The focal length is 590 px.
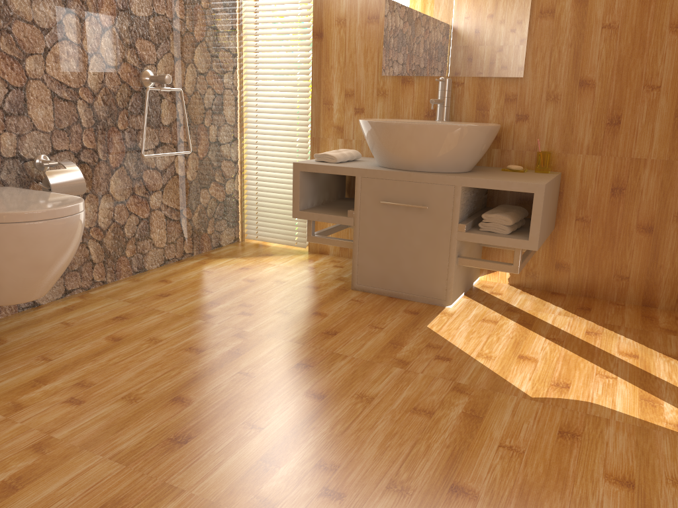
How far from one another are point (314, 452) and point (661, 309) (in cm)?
191

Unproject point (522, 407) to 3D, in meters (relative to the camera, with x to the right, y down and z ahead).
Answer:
(0.54, 0.45, 1.73)

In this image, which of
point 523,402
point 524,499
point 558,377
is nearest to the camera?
point 524,499

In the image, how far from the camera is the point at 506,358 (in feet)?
6.76

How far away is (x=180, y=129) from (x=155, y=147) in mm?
197

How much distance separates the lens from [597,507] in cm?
131

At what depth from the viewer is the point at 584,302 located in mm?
2680

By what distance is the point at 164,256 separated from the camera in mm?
2992

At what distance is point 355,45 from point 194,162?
103 centimetres

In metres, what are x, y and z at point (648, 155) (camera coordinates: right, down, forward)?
(1.33, -0.42, 2.52)

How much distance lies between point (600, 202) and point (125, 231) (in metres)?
2.18

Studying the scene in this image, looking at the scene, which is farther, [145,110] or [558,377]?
[145,110]

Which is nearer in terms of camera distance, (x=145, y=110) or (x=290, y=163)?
(x=145, y=110)

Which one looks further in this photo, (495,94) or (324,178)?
(324,178)

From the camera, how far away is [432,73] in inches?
113

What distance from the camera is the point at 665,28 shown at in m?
2.40

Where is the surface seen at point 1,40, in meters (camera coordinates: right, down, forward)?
(-1.20, -0.76, 2.09)

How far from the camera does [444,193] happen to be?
2.45 meters

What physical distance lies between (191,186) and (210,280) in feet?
1.92

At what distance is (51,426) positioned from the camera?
1.56 m

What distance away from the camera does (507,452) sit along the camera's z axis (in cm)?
151

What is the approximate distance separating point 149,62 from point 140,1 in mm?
259

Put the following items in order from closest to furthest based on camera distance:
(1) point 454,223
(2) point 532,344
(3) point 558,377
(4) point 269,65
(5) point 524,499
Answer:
(5) point 524,499 → (3) point 558,377 → (2) point 532,344 → (1) point 454,223 → (4) point 269,65
